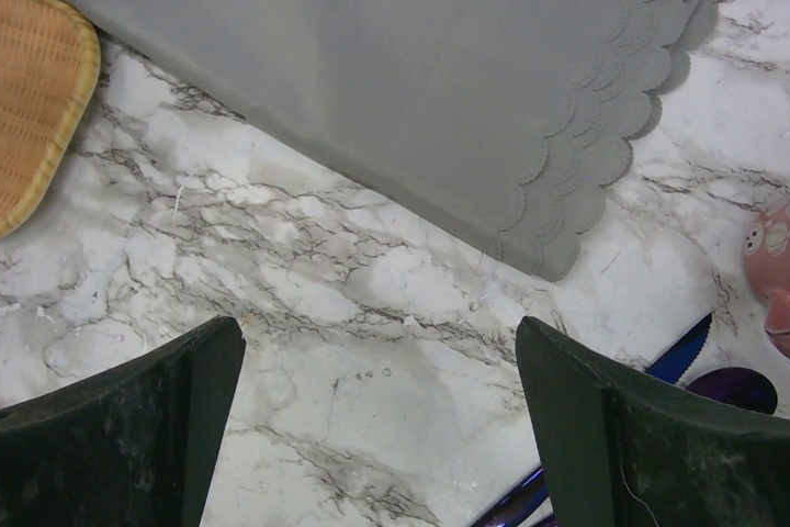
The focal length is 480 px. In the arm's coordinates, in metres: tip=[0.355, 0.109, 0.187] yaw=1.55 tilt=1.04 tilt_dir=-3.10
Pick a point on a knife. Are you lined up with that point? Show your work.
Knife: pixel (518, 504)
Going straight down, the gripper lands at: (416, 336)
Error right in the picture ≈ 0.063 m
Error up in the picture ≈ -0.105 m
Picture right, in the arm's axes = (cos(yaw), sin(yaw)) = (cos(1.55), sin(1.55)) = (0.021, 1.000)
Picture up, in the arm's axes = (-sin(yaw), cos(yaw)) = (-1.000, 0.021)
Move = error right × picture right + error up × picture up = 0.063 × (0.021, 1.000) + (-0.105) × (-1.000, 0.021) = (0.106, 0.061) m
Target = tip + move = (0.355, 0.109) + (0.106, 0.061) = (0.461, 0.170) m
Distance to move = √(0.106² + 0.061²) = 0.122 m
Lined up (within 0.02 m)? 0.122 ≥ 0.02, so no
